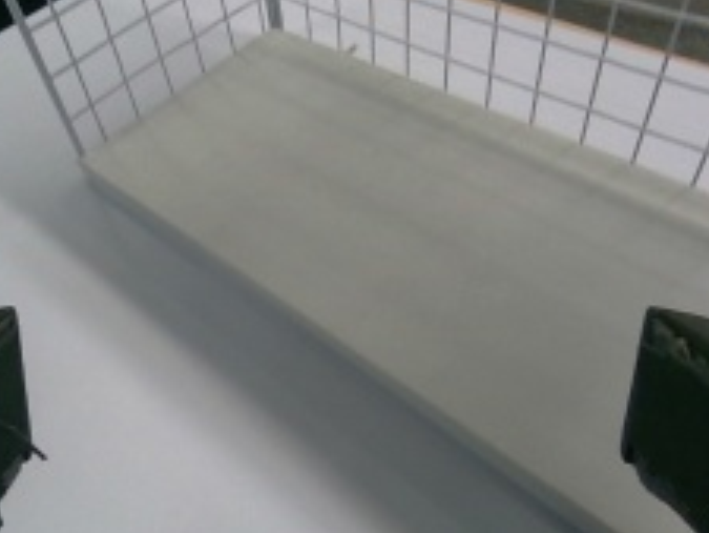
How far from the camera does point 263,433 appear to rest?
262mm

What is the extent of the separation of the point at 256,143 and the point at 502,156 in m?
0.121

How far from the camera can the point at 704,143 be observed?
0.348 m

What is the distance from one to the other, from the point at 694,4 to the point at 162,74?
146.7 centimetres

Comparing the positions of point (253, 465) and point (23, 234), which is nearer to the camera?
point (253, 465)

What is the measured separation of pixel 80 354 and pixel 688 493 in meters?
0.262

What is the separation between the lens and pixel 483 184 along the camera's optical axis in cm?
32.2

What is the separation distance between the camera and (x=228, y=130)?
0.362m

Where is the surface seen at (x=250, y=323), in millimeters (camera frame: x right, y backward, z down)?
(-46, -297, 25)

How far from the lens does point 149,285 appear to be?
0.315 m

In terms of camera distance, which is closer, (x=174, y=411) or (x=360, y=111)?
(x=174, y=411)

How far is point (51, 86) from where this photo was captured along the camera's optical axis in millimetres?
328

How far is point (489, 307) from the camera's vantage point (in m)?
0.277

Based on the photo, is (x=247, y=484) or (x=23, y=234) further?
(x=23, y=234)

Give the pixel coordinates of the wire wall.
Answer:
(121, 29)

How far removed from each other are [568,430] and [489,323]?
50 millimetres

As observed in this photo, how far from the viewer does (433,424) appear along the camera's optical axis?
0.856 ft

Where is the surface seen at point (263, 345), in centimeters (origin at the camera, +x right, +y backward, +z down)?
(-4.0, -28.9, 3.4)
